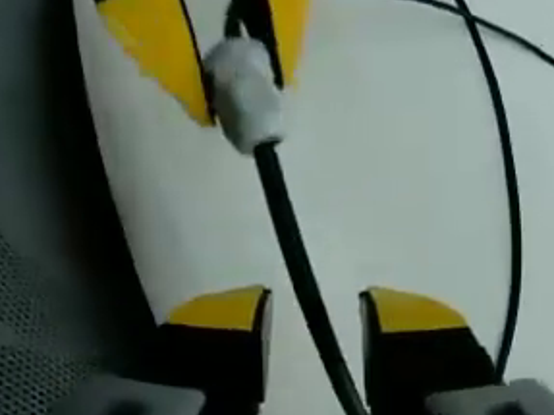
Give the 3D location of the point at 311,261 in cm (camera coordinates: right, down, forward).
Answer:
(1.9, 3.1, 23.3)

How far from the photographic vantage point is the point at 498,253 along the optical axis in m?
0.26

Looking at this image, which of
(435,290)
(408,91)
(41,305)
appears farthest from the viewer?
(408,91)

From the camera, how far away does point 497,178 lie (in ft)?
0.92

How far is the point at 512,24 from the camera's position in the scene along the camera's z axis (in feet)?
1.12

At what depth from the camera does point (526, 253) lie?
26.9 centimetres

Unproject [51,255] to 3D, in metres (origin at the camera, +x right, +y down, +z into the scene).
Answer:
(-0.123, 0.032, 0.200)

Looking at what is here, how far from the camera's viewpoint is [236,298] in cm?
10.8

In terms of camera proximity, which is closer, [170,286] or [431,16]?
[170,286]

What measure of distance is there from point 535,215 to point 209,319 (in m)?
0.29

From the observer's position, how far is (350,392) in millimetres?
118

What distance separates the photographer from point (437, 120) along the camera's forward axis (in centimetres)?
28.1

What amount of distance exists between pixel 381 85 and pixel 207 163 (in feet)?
0.45

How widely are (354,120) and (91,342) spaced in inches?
8.34

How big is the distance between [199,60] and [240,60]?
0.037ft

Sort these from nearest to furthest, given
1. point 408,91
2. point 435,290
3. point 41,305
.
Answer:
1. point 41,305
2. point 435,290
3. point 408,91

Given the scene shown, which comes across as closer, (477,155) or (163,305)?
(163,305)

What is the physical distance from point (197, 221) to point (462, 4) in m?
0.31

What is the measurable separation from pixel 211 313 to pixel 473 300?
212mm

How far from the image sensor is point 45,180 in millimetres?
208

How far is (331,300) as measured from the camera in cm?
23.0

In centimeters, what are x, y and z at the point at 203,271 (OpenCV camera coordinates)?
(-4.0, 3.5, 21.9)

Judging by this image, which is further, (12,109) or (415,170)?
(415,170)
